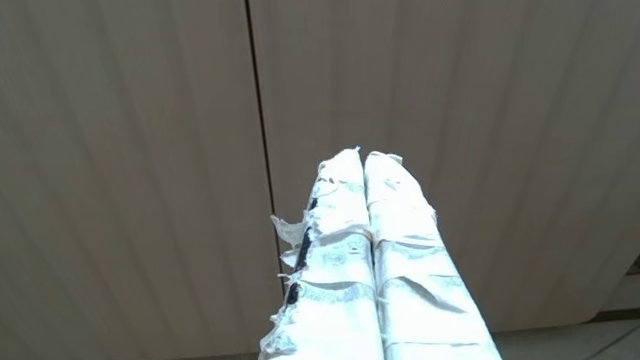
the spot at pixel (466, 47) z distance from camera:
403 millimeters
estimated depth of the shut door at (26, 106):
404 millimeters
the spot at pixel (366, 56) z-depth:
400 millimeters
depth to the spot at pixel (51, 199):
477 millimeters
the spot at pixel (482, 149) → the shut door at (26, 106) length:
364 millimeters
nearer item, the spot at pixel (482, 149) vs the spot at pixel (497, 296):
The spot at pixel (482, 149)
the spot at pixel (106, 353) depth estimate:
695 millimeters
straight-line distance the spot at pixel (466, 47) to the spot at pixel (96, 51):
257 millimeters
